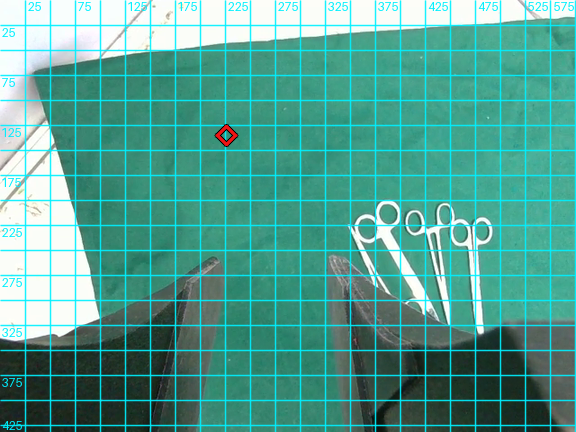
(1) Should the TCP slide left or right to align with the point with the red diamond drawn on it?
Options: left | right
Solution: left
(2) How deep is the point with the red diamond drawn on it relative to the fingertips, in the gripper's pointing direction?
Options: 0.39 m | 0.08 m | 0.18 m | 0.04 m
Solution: 0.18 m
